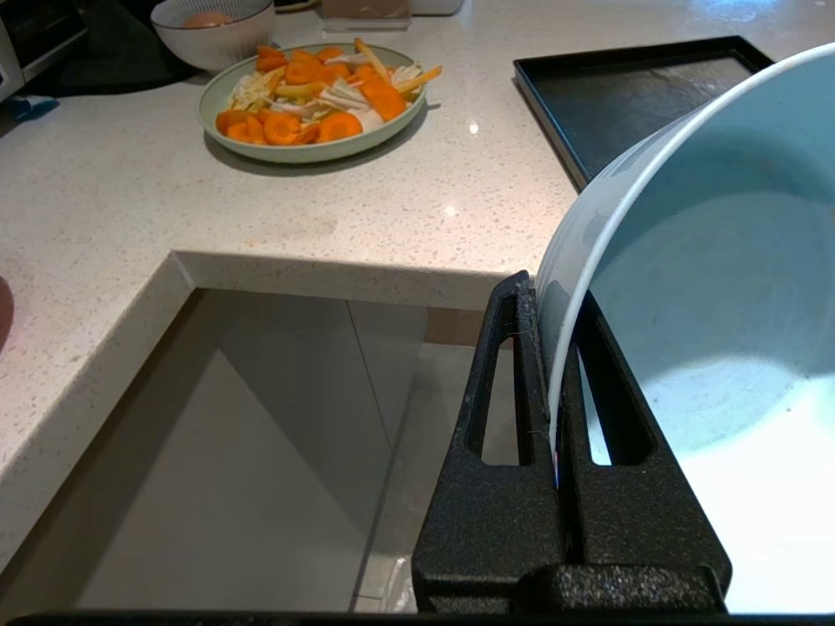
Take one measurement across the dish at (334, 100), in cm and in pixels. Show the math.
True size ≈ 18.9 cm
Endpoints: (198, 114), (423, 92)
Size in pixels = √((423 - 198)² + (114 - 92)²) = 226 px
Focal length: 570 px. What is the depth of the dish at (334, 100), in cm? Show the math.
Distance from the camera = focal length · true size / size in pixels = 570 · 18.9 / 226 = 47.7 cm
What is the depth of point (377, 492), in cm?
101.0
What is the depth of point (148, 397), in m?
0.404
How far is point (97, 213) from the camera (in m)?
0.424
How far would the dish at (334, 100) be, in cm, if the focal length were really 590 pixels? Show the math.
Distance from the camera = focal length · true size / size in pixels = 590 · 18.9 / 226 = 49.3 cm
